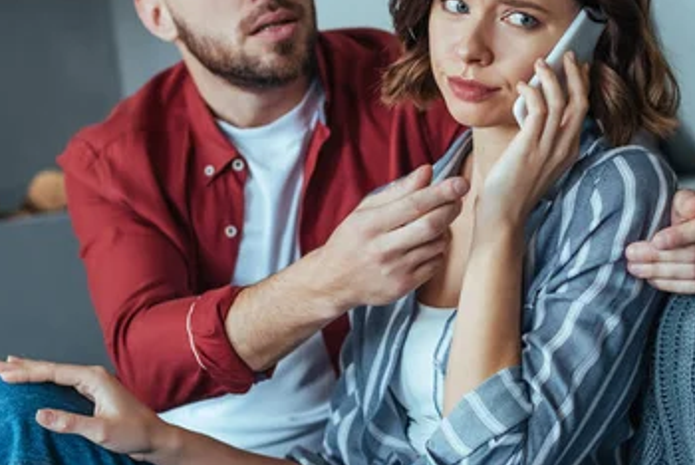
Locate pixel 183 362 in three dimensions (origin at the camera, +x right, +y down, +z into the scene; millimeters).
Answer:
(-186, 148, 1403)

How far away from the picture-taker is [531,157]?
40.6 inches

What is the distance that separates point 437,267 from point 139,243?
1.67 feet

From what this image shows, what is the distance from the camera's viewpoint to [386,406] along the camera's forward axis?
1.18 metres

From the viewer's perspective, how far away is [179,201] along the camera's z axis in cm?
159

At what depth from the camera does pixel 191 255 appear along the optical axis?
5.20 ft

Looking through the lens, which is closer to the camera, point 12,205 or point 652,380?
point 652,380

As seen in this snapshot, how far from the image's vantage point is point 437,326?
1.16 m

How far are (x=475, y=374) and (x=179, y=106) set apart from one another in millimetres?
849

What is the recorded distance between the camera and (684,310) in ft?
3.32

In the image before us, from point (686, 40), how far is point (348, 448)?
113 centimetres

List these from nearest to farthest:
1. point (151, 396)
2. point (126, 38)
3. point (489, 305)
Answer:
point (489, 305) → point (151, 396) → point (126, 38)

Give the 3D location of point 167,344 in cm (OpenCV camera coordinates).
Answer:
(-20, 13, 141)

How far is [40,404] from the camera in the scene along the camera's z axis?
1193mm

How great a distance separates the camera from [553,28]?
1.08 m

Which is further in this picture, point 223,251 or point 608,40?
point 223,251

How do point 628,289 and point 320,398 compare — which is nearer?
point 628,289

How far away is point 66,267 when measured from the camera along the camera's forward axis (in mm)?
2663

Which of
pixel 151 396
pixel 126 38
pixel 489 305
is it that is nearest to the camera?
pixel 489 305

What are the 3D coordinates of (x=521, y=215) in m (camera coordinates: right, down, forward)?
(0.15, -0.01, 1.04)

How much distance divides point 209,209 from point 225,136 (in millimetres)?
114

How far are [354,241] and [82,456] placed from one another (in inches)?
13.2

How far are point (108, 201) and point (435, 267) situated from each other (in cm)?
62
